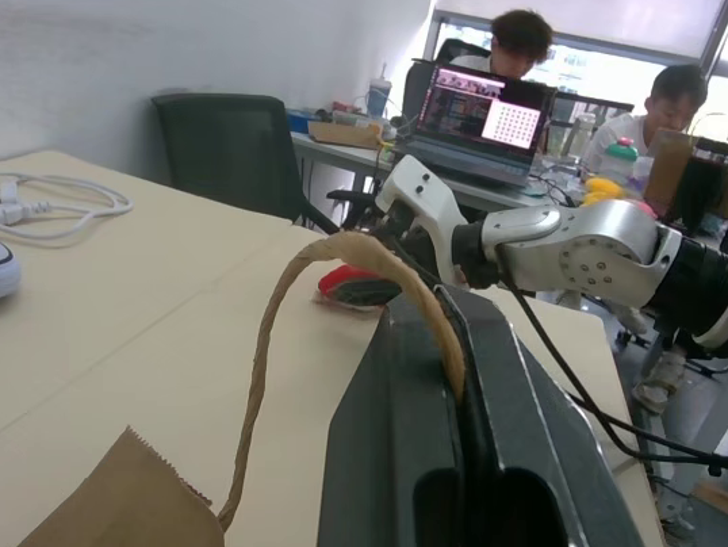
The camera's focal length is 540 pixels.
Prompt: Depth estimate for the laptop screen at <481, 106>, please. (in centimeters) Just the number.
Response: 117.6

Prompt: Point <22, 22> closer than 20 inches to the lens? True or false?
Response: false

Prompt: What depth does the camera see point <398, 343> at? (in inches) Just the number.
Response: 2.8

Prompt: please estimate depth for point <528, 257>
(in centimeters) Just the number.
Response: 38.3

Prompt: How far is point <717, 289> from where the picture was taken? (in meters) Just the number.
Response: 0.331

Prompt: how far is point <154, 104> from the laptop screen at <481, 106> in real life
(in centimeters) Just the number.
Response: 67.8

